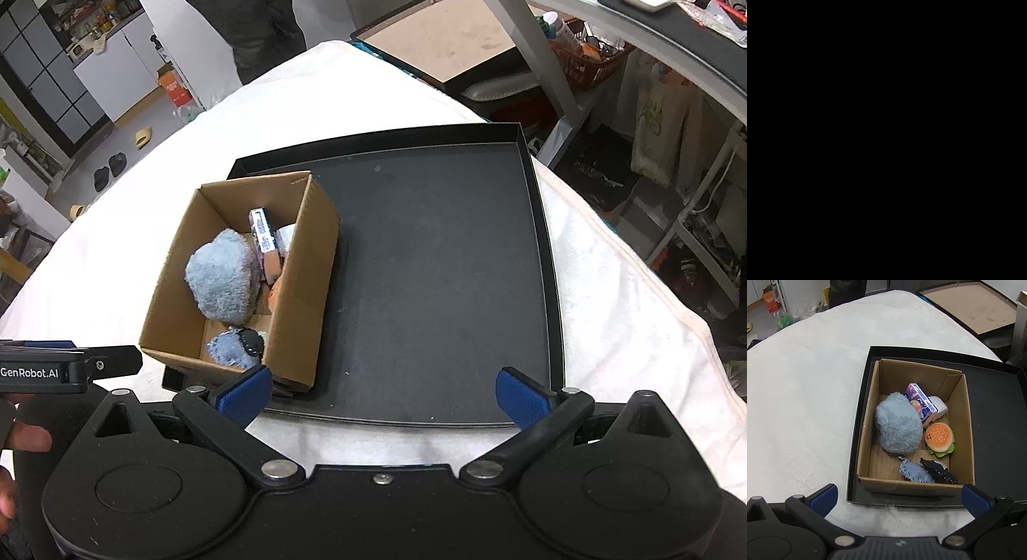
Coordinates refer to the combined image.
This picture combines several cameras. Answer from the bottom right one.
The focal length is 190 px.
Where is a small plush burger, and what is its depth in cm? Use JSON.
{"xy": [939, 437], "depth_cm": 31.1}
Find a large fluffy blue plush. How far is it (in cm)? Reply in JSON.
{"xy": [898, 424], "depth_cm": 26.9}
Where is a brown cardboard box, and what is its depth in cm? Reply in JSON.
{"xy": [968, 433], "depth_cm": 26.5}
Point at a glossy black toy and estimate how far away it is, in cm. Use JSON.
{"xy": [938, 471], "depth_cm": 26.9}
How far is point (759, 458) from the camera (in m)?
0.317
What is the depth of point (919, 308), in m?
0.536
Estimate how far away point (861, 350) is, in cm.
44.7
